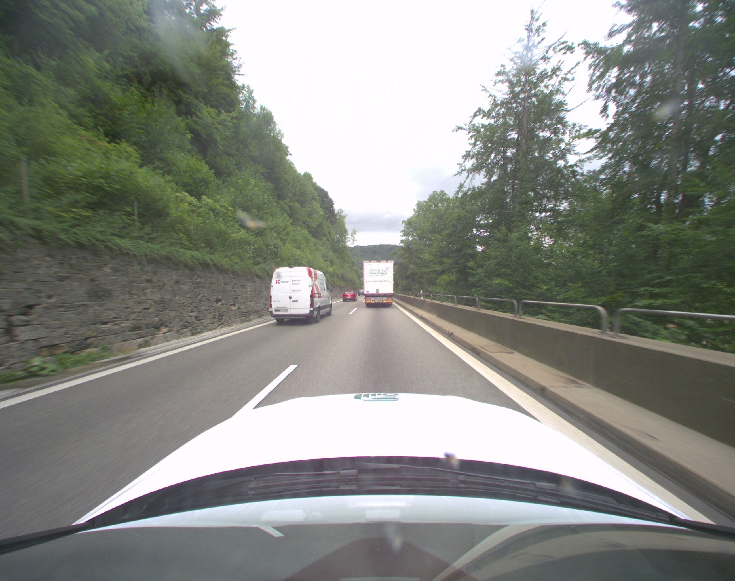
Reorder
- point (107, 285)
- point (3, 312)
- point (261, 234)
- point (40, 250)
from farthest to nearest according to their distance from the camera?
1. point (261, 234)
2. point (107, 285)
3. point (40, 250)
4. point (3, 312)

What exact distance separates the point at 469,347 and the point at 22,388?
843cm

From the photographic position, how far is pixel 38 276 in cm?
544

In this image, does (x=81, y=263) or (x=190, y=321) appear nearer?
(x=81, y=263)

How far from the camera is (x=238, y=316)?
40.9 ft

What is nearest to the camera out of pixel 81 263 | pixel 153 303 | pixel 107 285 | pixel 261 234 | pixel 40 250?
pixel 40 250

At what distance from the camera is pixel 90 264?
6523 mm

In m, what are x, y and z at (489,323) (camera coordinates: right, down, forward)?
(3.17, 0.93, 7.48)

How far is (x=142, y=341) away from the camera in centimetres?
730

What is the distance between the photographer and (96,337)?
6.15m

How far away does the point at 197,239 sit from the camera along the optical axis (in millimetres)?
11250

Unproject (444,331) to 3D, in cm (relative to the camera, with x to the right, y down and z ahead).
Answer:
(249, 146, 948)

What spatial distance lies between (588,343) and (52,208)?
10.7m

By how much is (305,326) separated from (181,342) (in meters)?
4.47

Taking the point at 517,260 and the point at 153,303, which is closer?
the point at 153,303

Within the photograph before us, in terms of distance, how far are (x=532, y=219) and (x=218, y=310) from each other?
20.6m

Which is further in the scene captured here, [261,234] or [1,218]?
[261,234]

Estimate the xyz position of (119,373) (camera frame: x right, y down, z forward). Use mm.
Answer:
(-4793, 1579, 5201)

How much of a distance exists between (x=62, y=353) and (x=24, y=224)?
2.58 metres

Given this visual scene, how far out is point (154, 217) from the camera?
30.6 feet

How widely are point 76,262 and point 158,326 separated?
7.99 ft

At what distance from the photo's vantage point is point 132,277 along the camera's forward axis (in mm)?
7572

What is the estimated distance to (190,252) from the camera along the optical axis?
10.2 meters
